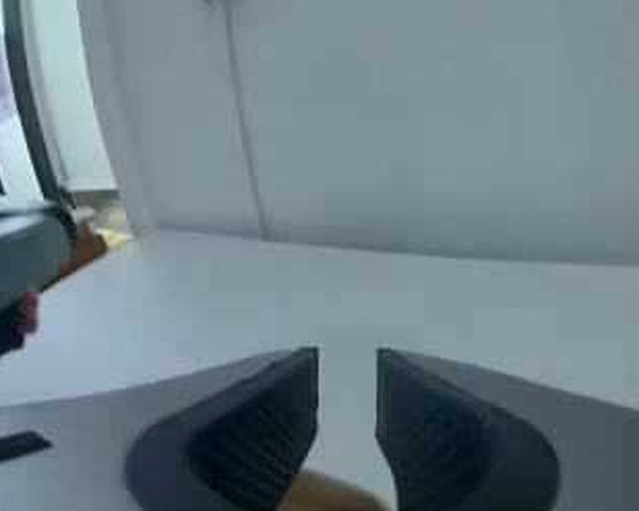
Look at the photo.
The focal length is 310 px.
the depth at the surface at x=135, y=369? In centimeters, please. Around 39.1 cm.
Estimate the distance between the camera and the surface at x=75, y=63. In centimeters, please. Around 99.1 cm.
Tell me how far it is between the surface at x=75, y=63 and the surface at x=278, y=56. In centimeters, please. Around 118.7 cm.
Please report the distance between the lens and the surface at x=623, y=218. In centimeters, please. Around 40.6 cm.
